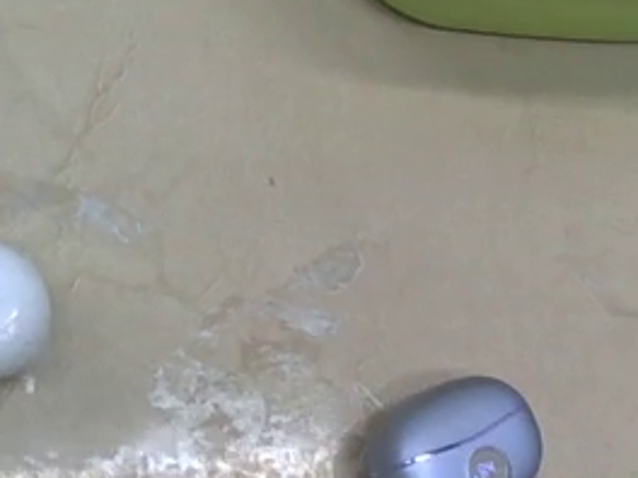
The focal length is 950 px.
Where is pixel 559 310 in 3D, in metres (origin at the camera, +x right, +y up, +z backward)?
(0.096, -0.028, -0.368)

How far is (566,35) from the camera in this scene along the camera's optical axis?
0.405m

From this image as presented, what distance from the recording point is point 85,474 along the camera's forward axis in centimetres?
27.6

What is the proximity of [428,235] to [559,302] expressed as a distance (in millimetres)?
62

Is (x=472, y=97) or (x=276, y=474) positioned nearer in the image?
(x=276, y=474)

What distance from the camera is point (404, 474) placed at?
0.290 metres

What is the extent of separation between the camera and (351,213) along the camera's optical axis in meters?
0.344

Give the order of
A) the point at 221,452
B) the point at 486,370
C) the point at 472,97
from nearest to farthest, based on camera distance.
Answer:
the point at 221,452, the point at 486,370, the point at 472,97

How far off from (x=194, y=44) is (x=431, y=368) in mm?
139

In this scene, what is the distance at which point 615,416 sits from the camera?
0.362 m

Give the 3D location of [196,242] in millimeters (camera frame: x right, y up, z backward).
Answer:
(-39, -2, -316)

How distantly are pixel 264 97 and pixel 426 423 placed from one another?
12.9 cm

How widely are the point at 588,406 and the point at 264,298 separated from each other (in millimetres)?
137

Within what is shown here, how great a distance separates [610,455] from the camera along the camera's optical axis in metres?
0.354

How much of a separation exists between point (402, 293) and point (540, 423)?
7.3 cm

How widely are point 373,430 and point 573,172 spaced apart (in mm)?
152

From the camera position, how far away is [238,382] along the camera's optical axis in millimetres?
304

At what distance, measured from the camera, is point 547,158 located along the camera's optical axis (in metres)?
0.392

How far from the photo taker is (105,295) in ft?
0.976

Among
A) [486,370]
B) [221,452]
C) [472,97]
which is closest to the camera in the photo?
[221,452]

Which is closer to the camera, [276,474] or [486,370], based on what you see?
[276,474]

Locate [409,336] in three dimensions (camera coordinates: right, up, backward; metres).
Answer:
(0.033, -0.035, -0.336)

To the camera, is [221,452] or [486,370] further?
[486,370]
